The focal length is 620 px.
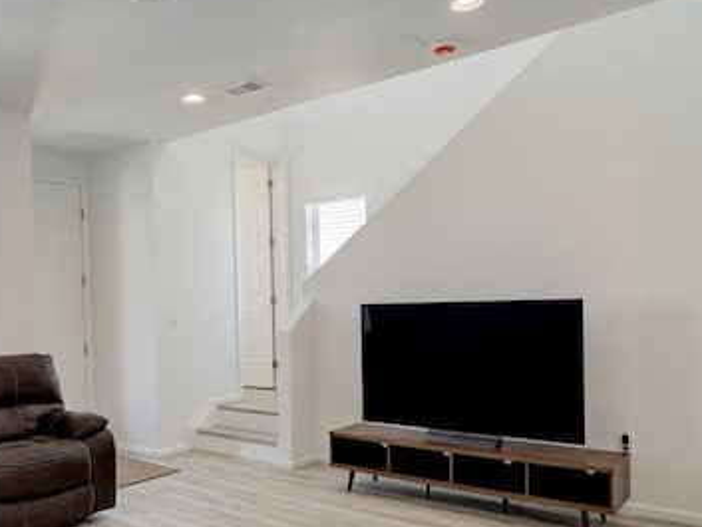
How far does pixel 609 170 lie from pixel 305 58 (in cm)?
193

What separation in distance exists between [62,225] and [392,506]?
3894 millimetres

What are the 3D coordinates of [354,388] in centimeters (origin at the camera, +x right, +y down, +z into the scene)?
(1, 99, 490)

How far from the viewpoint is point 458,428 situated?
13.3ft

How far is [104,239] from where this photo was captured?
5.71 metres

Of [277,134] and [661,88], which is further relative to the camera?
[277,134]

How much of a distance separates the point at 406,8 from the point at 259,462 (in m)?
3.57

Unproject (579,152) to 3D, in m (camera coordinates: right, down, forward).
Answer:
(1.36, -0.66, 4.14)

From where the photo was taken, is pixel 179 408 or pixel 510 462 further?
pixel 179 408

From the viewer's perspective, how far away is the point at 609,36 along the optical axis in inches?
161

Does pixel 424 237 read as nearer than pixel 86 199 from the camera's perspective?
Yes

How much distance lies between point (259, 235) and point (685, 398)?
411 centimetres

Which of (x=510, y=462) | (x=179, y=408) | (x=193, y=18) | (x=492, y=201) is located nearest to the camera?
(x=193, y=18)

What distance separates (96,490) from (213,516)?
2.45 ft

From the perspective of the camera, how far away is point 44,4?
9.31ft

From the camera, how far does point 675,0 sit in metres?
3.94

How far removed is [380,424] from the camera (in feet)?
15.0

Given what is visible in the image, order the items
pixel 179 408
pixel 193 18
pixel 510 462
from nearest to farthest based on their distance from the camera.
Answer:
pixel 193 18 < pixel 510 462 < pixel 179 408

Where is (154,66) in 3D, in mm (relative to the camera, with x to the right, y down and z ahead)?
(-1194, -1179, 3706)

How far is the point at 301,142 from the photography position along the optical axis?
6.36m

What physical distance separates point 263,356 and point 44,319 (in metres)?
2.29

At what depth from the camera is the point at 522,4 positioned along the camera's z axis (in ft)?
10.8

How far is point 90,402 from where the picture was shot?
18.6 feet
